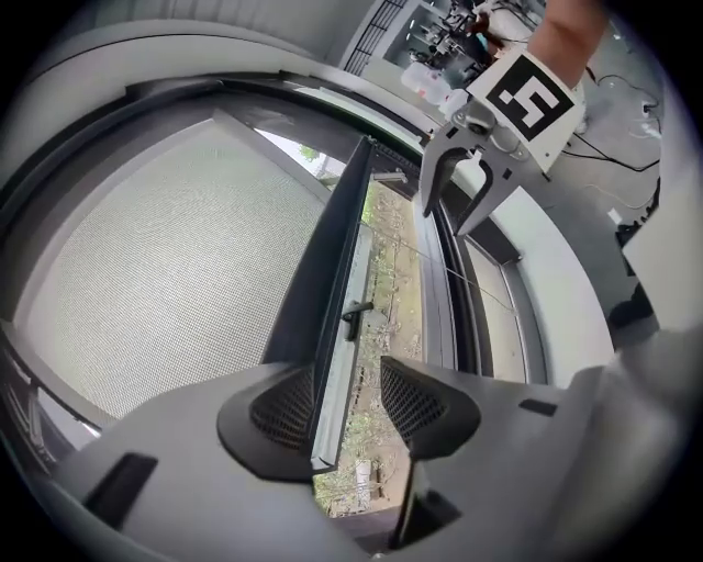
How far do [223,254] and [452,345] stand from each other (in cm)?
45.4

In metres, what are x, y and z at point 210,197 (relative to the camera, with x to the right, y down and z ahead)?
(-0.341, -0.199, 0.306)

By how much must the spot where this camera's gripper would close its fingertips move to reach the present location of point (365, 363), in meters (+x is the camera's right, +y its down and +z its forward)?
(0.030, 0.175, 0.304)

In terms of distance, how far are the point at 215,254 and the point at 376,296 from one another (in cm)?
45.2

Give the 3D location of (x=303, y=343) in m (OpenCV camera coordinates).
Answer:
(-0.035, 0.048, 0.116)

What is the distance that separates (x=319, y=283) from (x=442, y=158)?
18.6 centimetres

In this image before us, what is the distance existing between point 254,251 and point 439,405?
422 millimetres

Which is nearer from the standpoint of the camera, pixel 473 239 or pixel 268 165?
pixel 268 165

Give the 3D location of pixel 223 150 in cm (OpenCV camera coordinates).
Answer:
(-38.1, -38.4, 34.6)

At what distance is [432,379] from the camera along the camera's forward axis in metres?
0.073

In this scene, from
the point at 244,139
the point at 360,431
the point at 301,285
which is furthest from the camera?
the point at 244,139

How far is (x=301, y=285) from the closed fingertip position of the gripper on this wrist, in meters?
0.069

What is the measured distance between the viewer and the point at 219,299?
11.02 inches

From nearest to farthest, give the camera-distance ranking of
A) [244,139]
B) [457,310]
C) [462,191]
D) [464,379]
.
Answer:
[464,379] < [457,310] < [244,139] < [462,191]

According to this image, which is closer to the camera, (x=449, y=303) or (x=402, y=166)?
(x=449, y=303)

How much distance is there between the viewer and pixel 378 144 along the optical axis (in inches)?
16.29

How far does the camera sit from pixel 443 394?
0.062m

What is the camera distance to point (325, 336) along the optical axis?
0.408ft

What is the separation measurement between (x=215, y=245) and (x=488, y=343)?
1.806ft

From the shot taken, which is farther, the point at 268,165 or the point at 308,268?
the point at 268,165

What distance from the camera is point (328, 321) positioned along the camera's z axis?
0.129 m

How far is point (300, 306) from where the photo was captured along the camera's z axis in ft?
0.401

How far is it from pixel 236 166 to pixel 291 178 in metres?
0.190

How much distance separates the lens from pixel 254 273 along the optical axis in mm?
346

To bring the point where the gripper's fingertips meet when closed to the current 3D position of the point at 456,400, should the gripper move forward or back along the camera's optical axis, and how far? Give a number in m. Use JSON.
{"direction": "back", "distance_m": 0.054}

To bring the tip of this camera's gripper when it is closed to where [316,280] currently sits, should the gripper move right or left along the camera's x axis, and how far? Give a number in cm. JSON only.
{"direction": "left", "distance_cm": 3.6}

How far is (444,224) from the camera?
331mm
